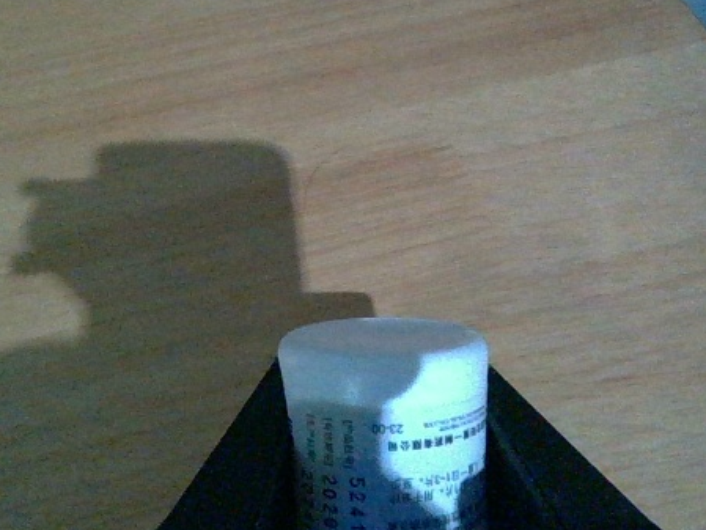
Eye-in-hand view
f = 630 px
From the camera, how far is pixel (109, 180)? A rough figure will do. -> 16 centimeters.
Depth check: is pixel (522, 132) in front of the bottle seen at (384, 464) from the camera's point of view? Return a boolean. -> False
Need the closer of pixel (18, 242) and pixel (318, 22) to the camera. -> Pixel (18, 242).
What's the z-distance of pixel (269, 106) from the camera? A rough figure will do. -> 17 centimeters.
How far does the camera sit from pixel (304, 209)? A rough figure will do. -> 15 centimeters.
